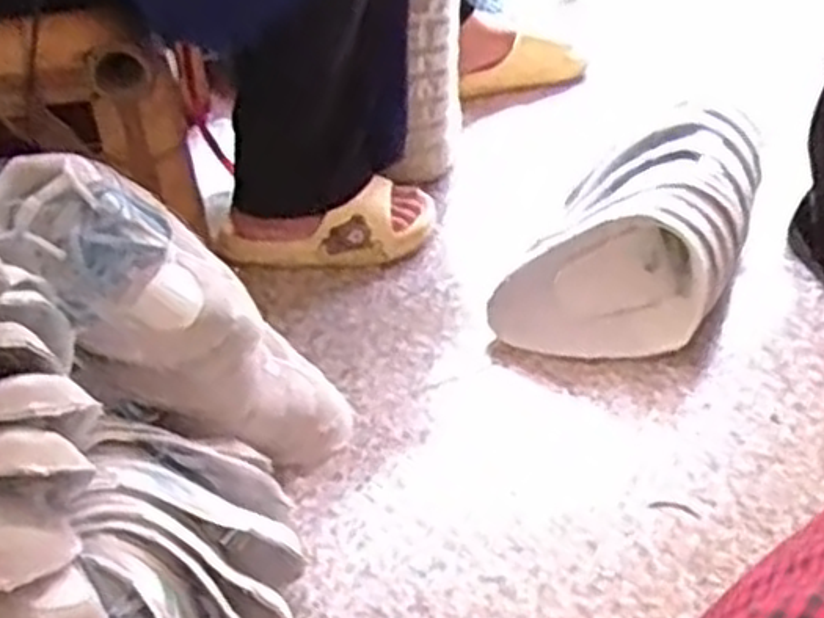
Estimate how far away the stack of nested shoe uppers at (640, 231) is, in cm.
112.0
